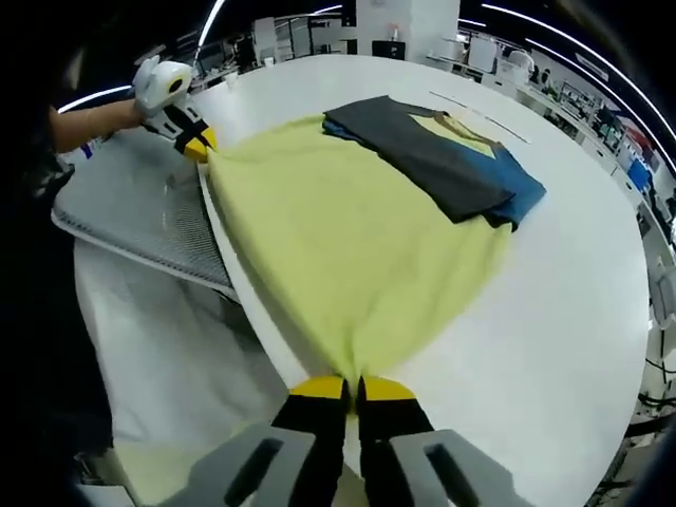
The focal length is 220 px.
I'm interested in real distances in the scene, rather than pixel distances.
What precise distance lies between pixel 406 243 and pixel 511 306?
0.334 feet

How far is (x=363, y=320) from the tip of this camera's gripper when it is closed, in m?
0.026

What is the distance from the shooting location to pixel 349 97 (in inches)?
14.64

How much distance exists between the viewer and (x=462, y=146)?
0.246 metres

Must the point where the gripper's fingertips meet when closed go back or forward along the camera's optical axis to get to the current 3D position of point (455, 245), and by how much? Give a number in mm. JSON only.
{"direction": "forward", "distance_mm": 35}

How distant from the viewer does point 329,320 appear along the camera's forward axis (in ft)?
0.434

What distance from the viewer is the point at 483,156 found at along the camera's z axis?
23.6 centimetres

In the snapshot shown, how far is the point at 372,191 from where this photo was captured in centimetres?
19.3

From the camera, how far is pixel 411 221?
0.176 metres

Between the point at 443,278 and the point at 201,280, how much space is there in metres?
0.190

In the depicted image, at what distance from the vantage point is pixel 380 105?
1.010ft

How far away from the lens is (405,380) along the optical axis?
0.400ft

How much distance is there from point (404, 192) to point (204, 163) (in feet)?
0.912

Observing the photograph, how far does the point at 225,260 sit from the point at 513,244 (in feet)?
0.884

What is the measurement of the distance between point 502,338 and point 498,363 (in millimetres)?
20

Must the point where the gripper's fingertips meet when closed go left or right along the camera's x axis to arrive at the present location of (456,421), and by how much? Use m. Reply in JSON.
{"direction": "right", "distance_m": 0.058}

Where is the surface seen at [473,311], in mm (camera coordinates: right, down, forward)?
(89, 28, 141)

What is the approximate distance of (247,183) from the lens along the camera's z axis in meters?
0.195

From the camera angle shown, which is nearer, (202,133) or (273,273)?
(273,273)

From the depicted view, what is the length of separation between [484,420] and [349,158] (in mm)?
266

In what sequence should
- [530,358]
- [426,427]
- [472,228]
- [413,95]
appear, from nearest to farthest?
[426,427]
[530,358]
[472,228]
[413,95]

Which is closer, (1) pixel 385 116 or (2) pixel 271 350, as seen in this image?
(2) pixel 271 350

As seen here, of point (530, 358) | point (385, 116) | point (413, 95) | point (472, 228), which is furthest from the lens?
point (413, 95)

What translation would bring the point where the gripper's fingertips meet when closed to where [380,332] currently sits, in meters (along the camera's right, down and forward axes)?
(0.007, -0.019, 0.002)

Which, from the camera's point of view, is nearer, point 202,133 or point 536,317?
point 536,317

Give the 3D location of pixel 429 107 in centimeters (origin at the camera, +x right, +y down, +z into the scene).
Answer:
(16.6, -34.2, 34.9)

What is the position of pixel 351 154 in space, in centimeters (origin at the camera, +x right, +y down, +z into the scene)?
(0.2, -12.9, 22.3)
